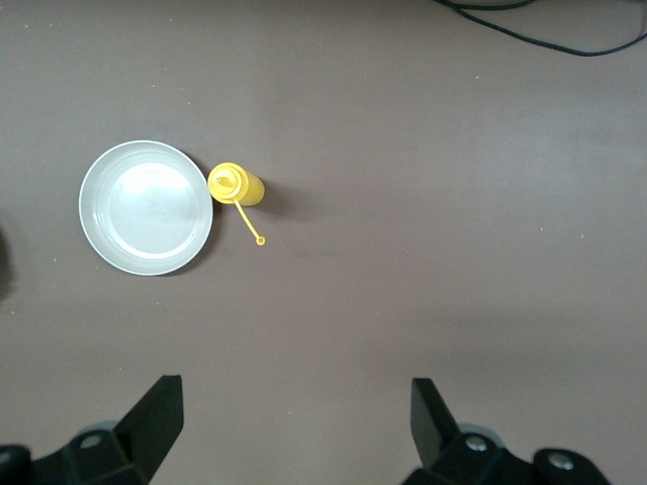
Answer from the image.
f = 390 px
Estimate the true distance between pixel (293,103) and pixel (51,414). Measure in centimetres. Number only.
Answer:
63.0
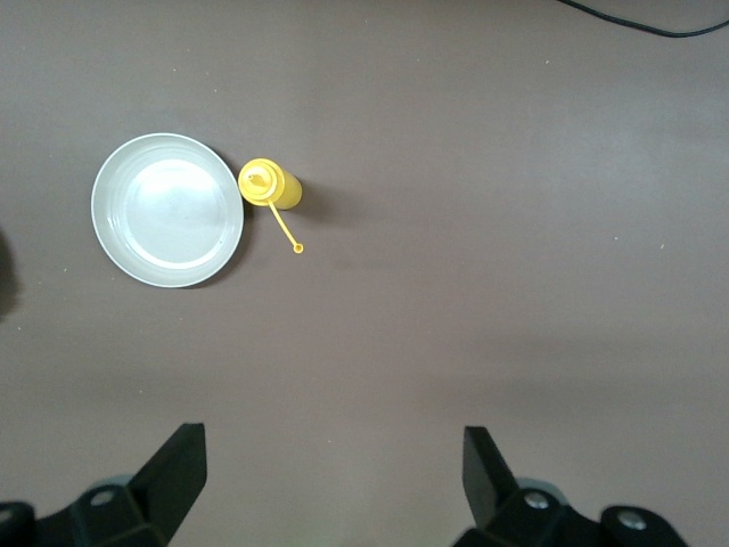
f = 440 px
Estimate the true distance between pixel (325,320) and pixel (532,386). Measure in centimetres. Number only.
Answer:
30.7
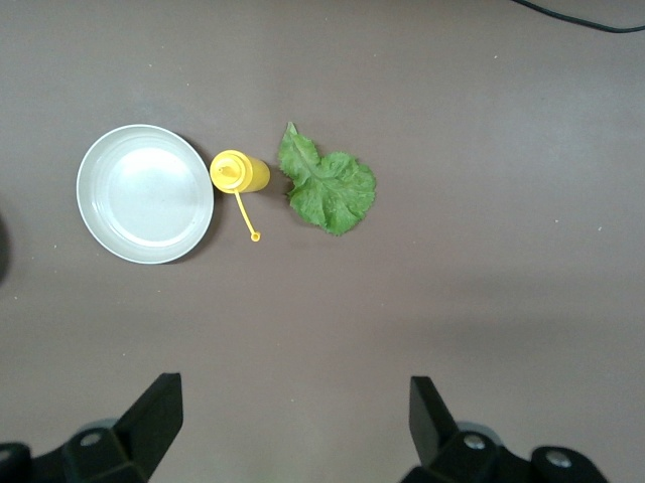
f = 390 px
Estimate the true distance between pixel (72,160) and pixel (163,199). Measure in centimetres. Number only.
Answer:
15.0
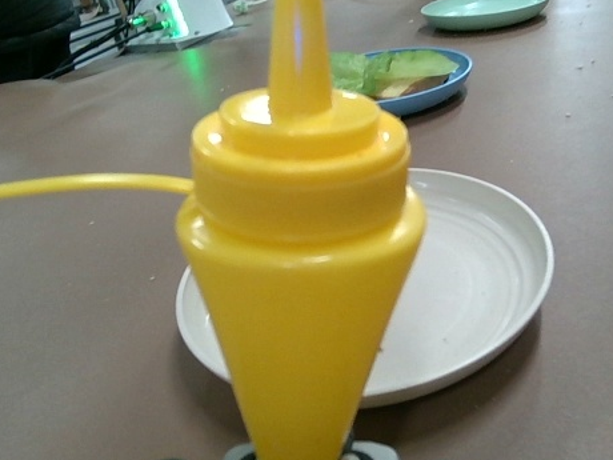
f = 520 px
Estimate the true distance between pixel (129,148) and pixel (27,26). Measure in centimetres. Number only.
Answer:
76.9
